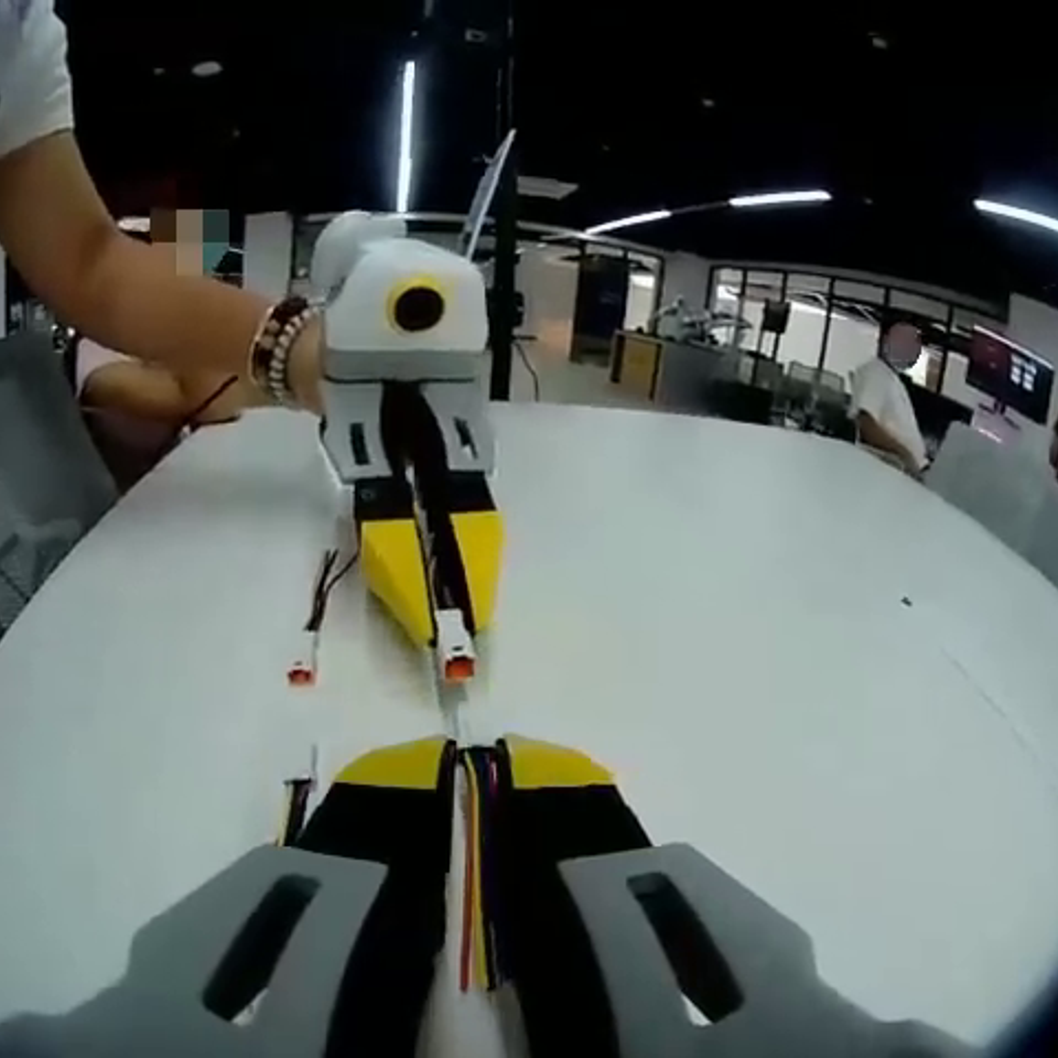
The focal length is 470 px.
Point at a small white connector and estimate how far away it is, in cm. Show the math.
Location: (452, 638)
Opposite edges: (453, 609), (457, 681)
Apparent span = sqrt((457 - 453)^2 + (681 - 609)^2) = 72 px
True span: about 2.6 cm
Depth = focal length * true span / apparent span = 470 * 2.6 / 72 = 17.0 cm
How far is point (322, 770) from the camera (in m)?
0.138
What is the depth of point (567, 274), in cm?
506.5
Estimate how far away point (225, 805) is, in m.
0.118
